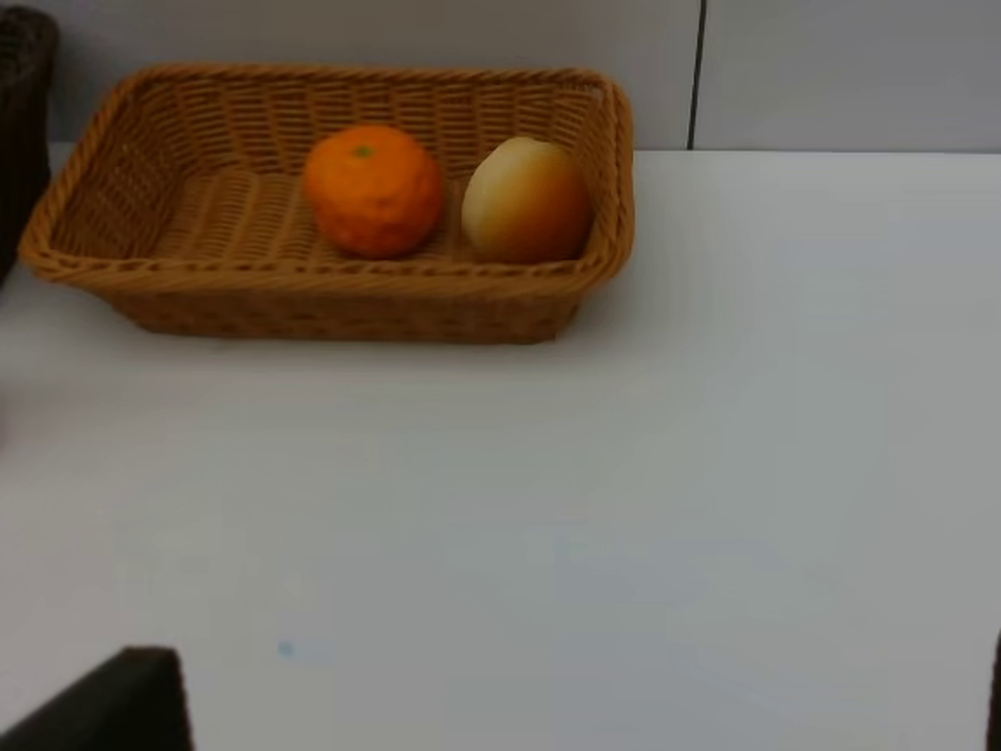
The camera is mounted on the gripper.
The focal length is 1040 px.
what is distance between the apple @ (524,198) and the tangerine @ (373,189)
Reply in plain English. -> The real-world distance between the apple @ (524,198) and the tangerine @ (373,189) is approximately 8.7 cm.
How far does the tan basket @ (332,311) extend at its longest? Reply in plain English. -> Lengthwise, the tan basket @ (332,311) comes in at around 30.2 cm.
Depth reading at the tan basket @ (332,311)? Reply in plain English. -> Measured from the camera, the tan basket @ (332,311) is 52.8 cm away.
